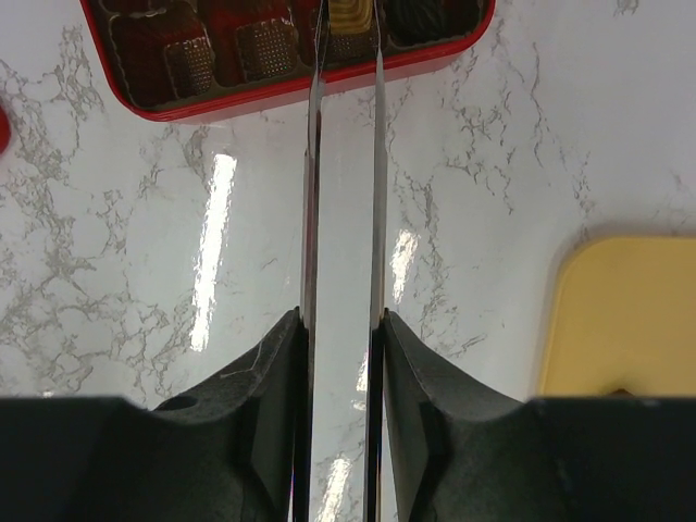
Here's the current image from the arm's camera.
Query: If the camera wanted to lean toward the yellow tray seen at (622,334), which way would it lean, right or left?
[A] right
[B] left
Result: [A] right
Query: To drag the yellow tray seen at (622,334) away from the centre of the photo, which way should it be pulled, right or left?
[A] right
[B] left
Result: [A] right
